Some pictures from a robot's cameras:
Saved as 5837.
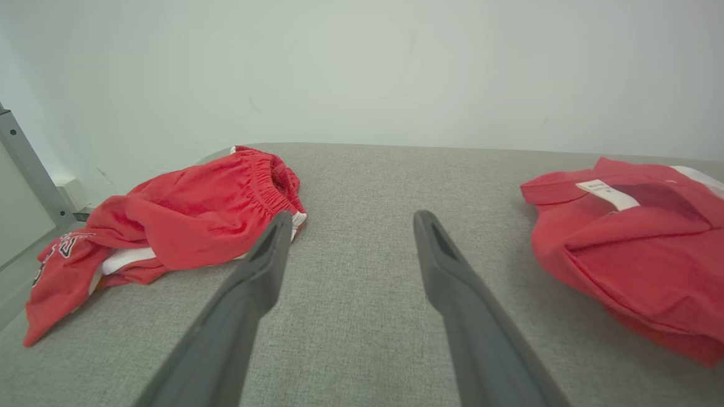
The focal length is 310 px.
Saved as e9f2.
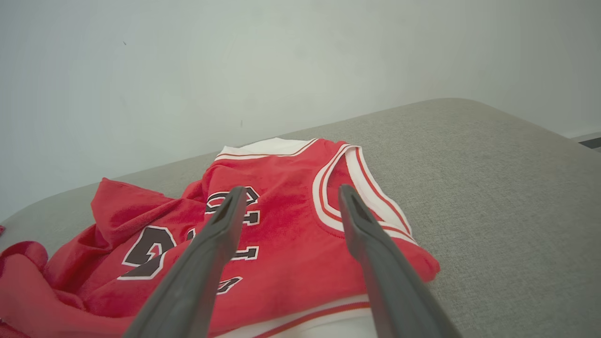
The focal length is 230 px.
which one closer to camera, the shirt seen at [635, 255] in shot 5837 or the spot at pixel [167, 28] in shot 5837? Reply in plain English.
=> The shirt seen at [635, 255] in shot 5837, by the look of it.
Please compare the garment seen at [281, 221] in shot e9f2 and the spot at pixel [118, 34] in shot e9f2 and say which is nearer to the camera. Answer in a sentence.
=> The garment seen at [281, 221] in shot e9f2 is closer.
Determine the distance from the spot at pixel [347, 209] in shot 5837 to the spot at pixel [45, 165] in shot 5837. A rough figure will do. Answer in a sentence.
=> That's roughly 959 millimeters.
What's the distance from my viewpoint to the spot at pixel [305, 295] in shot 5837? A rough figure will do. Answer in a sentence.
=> I'd say 224 millimeters.
